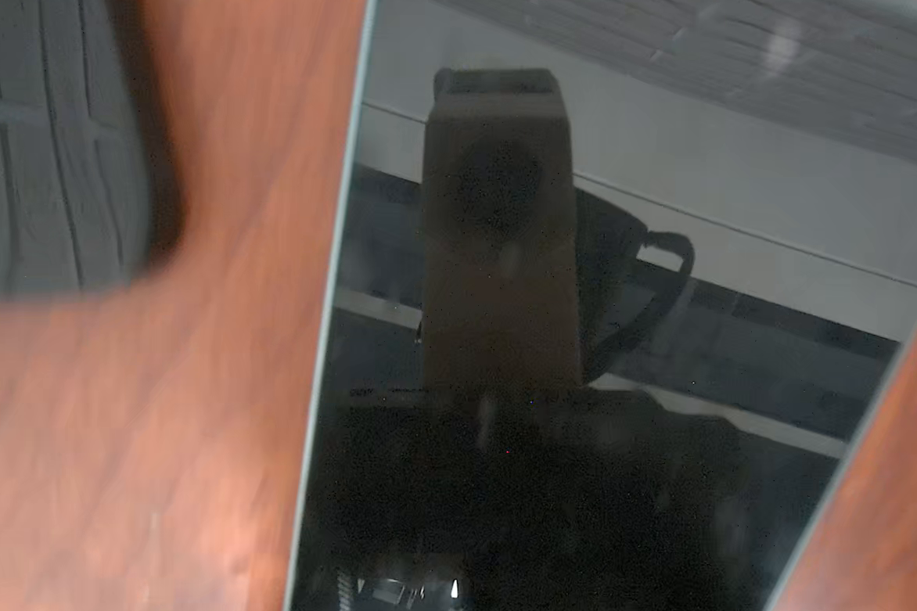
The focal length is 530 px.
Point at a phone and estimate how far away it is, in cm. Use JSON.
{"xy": [680, 138], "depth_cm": 6.2}
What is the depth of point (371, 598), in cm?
7.9
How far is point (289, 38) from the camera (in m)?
0.067
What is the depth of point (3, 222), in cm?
6.7
